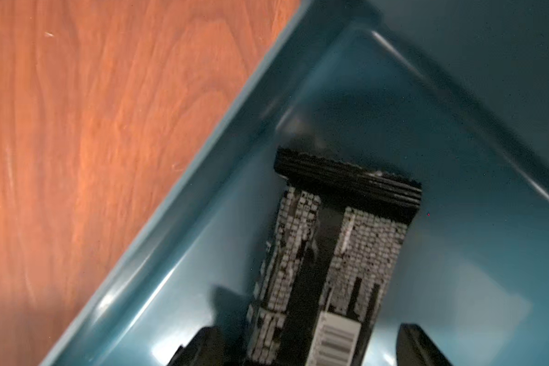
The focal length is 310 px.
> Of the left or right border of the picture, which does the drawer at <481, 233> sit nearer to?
right
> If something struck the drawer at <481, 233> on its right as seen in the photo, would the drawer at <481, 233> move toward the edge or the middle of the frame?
the middle
